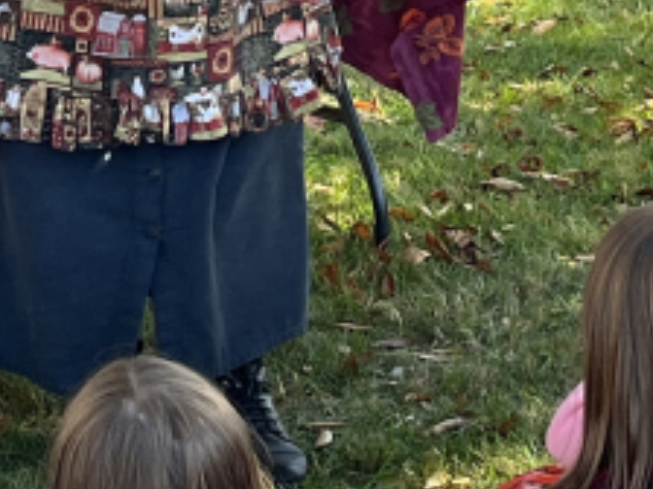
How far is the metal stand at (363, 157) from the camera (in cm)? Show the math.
Edge pixels: (333, 90), (388, 241)
Actual size: about 35.4 cm
Size in the image = sqrt((388 - 333)^2 + (241 - 90)^2) = 161 px
Focal length: about 2170 px
Depth = focal length * actual size / size in the image = 2170 * 35.4 / 161 = 477.1 cm
